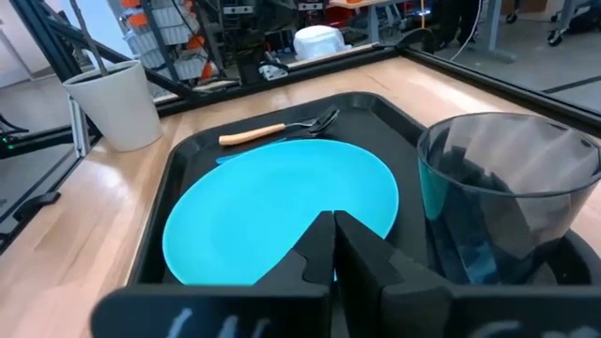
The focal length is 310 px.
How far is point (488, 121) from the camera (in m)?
0.192
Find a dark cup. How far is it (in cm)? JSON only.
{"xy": [510, 165], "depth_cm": 19.5}
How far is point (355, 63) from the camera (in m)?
0.567
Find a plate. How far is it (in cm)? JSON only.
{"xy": [242, 215], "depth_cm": 27.4}
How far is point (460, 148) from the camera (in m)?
0.201
